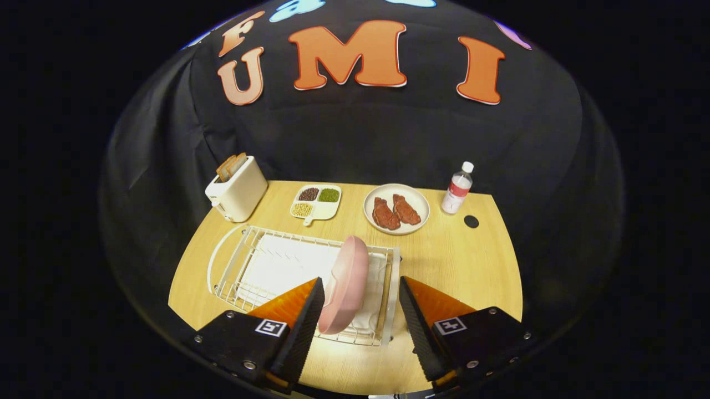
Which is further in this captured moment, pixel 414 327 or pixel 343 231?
pixel 343 231

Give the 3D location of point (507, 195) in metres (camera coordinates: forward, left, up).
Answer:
(0.572, -0.609, 0.055)

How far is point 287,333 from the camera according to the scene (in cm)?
6.2

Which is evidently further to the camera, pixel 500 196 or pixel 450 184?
pixel 500 196

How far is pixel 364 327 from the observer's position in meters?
0.281

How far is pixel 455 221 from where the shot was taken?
0.481m

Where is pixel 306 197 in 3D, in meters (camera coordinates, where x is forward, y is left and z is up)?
(0.564, 0.173, 0.036)

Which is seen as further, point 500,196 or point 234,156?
point 500,196

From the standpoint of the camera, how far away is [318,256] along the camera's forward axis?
1.325 ft

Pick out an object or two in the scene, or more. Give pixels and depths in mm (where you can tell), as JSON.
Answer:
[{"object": "water bottle", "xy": [457, 190]}, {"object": "dish rack", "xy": [288, 271], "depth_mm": 373}, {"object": "small wooden table", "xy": [460, 261], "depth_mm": 388}, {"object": "toaster", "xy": [237, 188], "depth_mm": 435}]

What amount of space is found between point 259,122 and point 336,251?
0.627 meters

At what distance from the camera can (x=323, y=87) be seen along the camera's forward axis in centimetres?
43.2

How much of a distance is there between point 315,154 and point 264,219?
334 mm

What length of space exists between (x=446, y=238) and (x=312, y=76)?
0.670 meters

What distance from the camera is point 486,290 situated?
1.035 feet

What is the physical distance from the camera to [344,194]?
0.580 m

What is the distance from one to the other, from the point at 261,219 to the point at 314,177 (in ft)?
1.068

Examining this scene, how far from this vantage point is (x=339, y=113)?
19.83 inches
